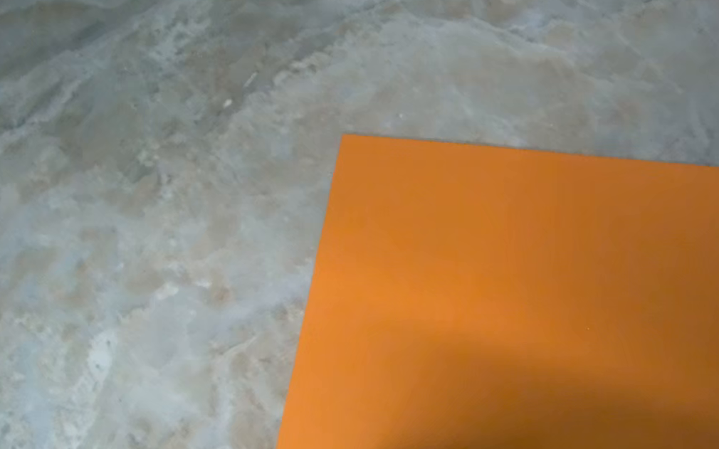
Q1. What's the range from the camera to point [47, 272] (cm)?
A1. 14.5

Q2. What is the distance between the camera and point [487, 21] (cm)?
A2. 13.5

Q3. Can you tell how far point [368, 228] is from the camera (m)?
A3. 0.121

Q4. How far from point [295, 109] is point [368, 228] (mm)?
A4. 42

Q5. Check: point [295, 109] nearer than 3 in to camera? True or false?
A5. false

